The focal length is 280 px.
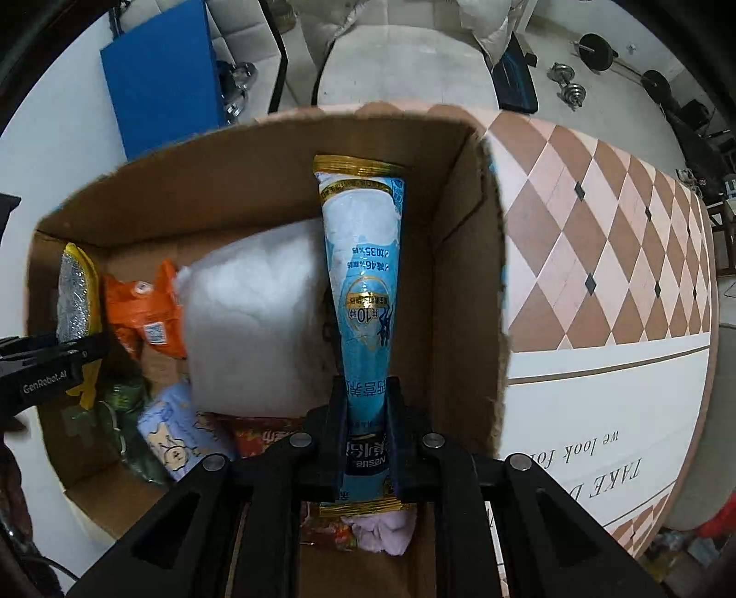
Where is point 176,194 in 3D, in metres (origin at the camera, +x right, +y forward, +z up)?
(-0.105, 0.124, 0.067)

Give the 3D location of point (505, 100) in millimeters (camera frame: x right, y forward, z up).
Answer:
(545, 755, 812)

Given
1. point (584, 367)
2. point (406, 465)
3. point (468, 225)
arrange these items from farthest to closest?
point (584, 367)
point (468, 225)
point (406, 465)

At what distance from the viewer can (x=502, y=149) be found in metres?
0.178

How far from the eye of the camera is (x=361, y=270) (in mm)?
98

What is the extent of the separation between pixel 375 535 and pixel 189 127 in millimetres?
749

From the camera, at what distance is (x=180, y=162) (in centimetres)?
9.4

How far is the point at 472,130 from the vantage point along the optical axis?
78 mm

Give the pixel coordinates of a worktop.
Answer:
(598, 230)

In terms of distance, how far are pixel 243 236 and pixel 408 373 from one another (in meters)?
0.150

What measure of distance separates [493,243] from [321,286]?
0.088 metres

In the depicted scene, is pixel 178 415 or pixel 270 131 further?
pixel 178 415

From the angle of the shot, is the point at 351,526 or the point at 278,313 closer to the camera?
the point at 278,313

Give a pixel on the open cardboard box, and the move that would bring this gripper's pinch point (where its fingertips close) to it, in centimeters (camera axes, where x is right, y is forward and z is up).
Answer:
(465, 276), offset (4.0, -2.0, 5.1)

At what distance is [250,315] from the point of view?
13.3 cm

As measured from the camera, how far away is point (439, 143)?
91 mm

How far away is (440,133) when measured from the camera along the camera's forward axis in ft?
0.278

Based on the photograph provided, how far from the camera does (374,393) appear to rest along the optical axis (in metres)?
0.105

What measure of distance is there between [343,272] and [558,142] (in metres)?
0.239
